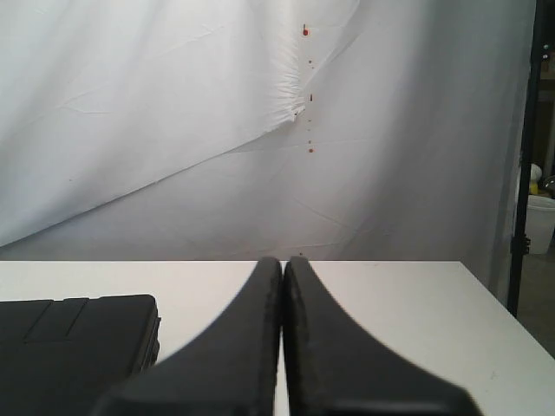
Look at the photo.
How far into the scene is point (459,78), counting from the camera? Use mm. Answer: 903 millimeters or so.
Distance of point (146,302) from the lens? Use mm. Answer: About 478 millimeters.
From point (395,336), how far is point (187,282)? Use mm. Answer: 304 millimeters
Compare the depth of point (290,143) and point (187,282); which is closer to the camera? Answer: Pretty sure it's point (187,282).
What's the spatial distance between point (526,183) and point (370,90)? Use mm. Answer: About 390 millimeters, straight-line.
does point (395,336) exceed 230 millimeters in distance from the camera
(Y/N) Answer: Y.
Calculate the distance from point (290,143) to point (146,302). Use mm. Answer: ~535 millimeters
Distance of point (370,90) from camera < 600 millimeters? (Y/N) Answer: N.
